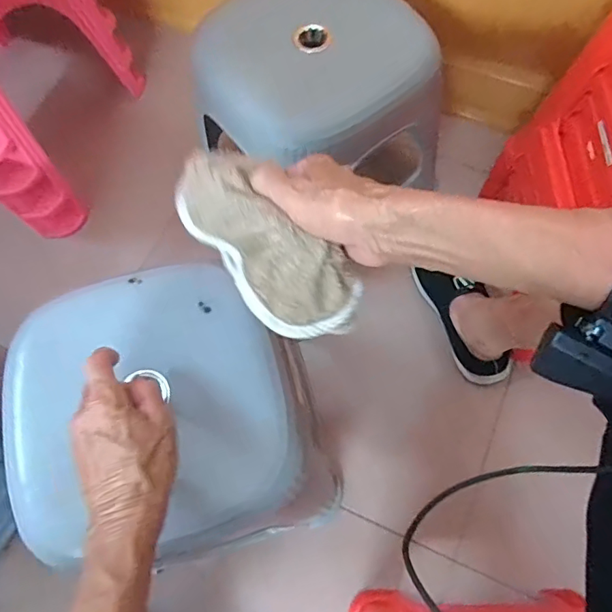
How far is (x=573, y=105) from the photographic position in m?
0.564

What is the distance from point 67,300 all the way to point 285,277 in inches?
9.94

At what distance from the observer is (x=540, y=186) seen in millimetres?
622

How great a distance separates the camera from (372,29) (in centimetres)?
59.9

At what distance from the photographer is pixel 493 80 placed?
30.93 inches

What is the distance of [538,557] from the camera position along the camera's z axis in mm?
626

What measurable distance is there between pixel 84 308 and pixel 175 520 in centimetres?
21.5

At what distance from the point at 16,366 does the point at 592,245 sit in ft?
1.545

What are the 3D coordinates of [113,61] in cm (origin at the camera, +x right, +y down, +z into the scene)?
(-33.1, -42.0, 85.4)

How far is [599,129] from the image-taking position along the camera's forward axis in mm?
517

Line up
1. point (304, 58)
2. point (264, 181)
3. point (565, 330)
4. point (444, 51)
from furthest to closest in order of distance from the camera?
1. point (444, 51)
2. point (304, 58)
3. point (264, 181)
4. point (565, 330)

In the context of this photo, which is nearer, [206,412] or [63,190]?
[206,412]

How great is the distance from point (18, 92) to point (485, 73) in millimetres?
952

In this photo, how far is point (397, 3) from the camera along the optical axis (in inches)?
23.70

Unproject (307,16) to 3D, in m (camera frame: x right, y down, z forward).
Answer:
(0.001, -0.346, 0.592)

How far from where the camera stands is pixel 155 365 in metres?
0.454

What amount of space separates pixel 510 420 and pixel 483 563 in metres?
0.188

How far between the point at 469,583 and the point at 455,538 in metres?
0.054

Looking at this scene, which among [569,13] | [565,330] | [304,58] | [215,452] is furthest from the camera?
[569,13]

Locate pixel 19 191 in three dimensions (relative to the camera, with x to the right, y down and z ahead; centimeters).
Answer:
(-42.4, -16.9, 73.4)

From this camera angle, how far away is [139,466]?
328mm

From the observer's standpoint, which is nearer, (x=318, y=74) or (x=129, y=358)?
(x=129, y=358)

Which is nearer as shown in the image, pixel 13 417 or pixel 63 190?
pixel 13 417
